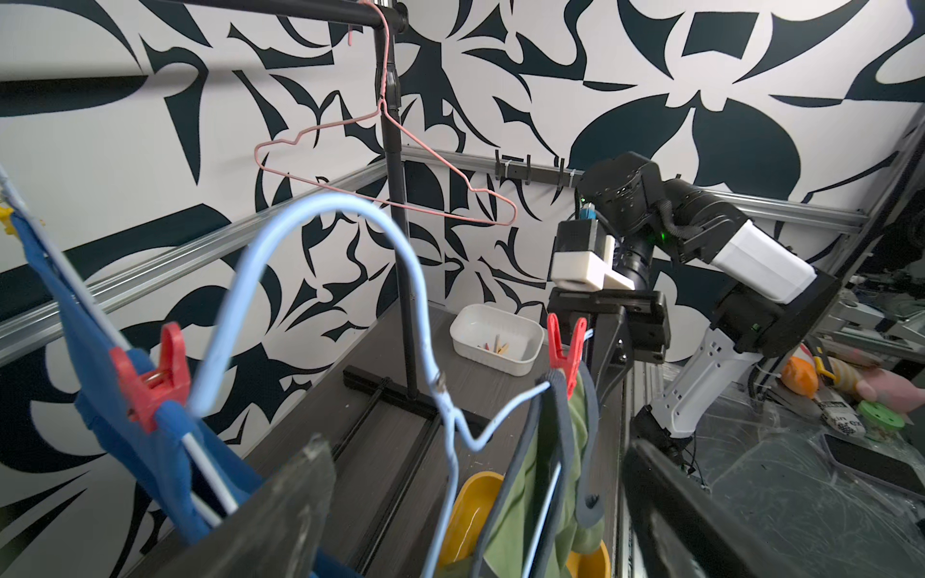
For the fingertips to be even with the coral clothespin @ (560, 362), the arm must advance 11.8 cm.
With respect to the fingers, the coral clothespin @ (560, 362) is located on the right.
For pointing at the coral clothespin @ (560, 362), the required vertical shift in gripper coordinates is down.
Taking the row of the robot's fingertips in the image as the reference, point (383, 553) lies below it.
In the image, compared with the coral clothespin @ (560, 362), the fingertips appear lower.
